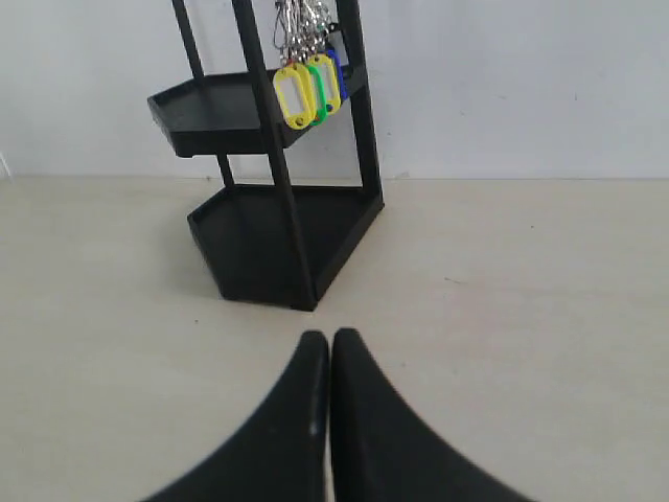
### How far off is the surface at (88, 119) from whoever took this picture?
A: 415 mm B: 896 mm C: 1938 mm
B

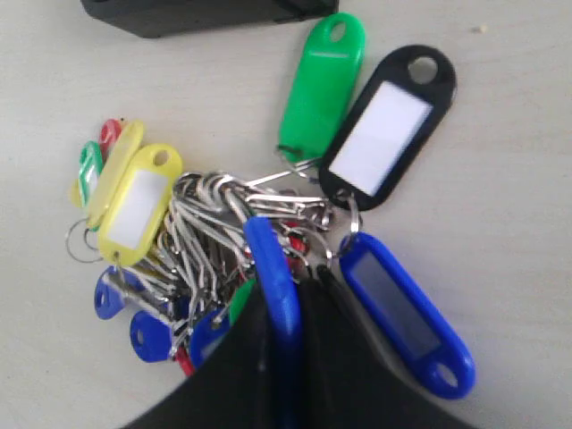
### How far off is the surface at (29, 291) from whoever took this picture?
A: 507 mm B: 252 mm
B

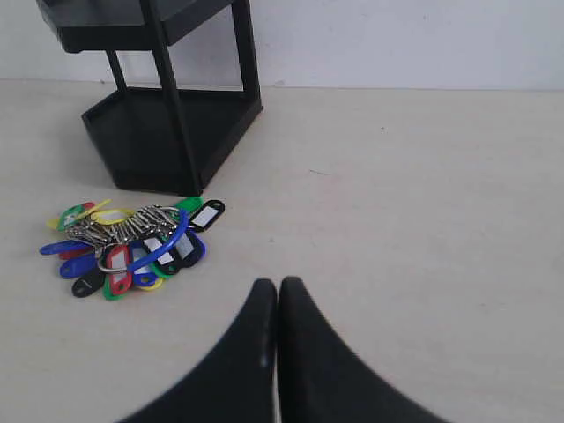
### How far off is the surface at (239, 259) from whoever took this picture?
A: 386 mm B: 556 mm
A

